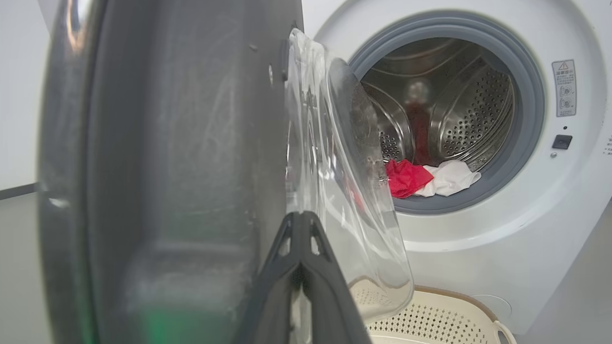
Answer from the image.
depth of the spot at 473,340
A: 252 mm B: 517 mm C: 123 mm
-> B
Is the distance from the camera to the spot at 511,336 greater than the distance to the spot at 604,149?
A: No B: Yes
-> B
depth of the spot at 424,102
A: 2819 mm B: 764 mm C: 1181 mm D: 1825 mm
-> B
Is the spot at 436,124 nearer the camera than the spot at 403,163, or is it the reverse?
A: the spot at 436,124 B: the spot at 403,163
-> B
